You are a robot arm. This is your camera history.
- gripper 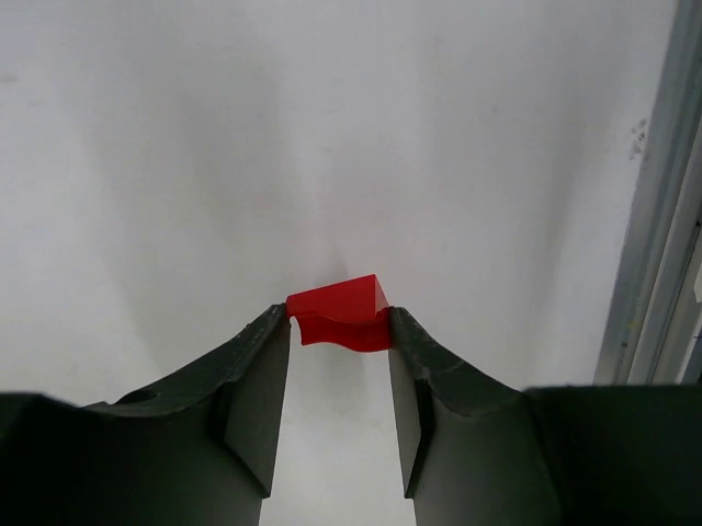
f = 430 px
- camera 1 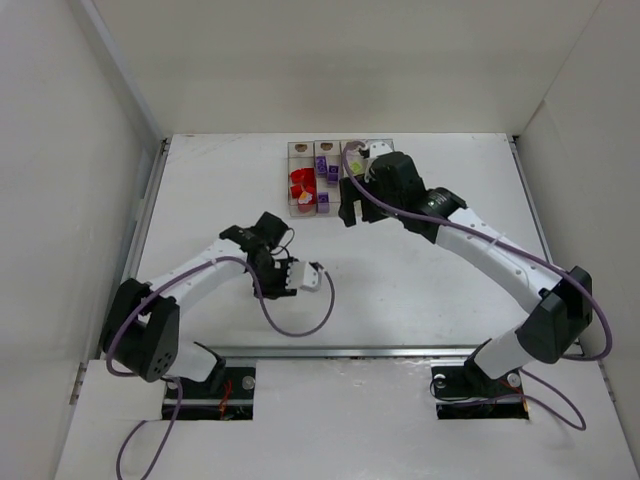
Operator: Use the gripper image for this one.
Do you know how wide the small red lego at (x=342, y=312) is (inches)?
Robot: 1.2in.
